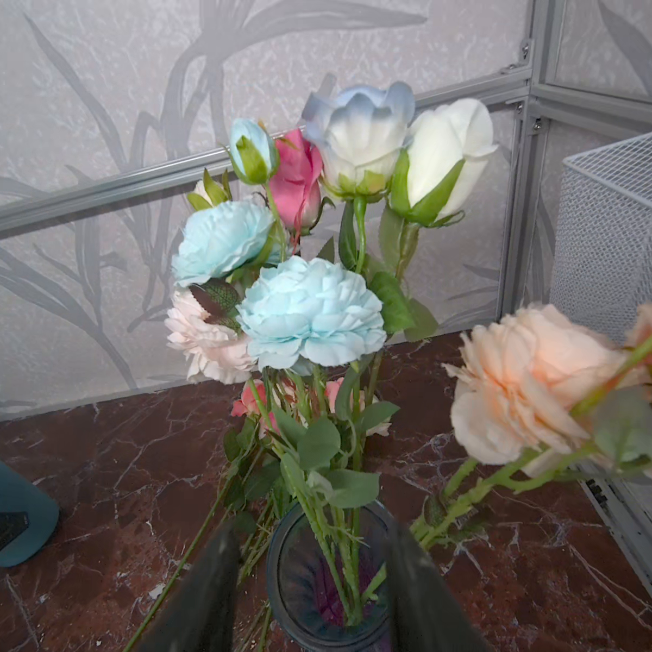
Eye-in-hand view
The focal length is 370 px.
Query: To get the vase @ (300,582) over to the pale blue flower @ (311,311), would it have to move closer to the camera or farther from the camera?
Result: Closer
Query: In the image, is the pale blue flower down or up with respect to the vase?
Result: Up
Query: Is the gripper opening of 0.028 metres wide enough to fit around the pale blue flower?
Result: Nope
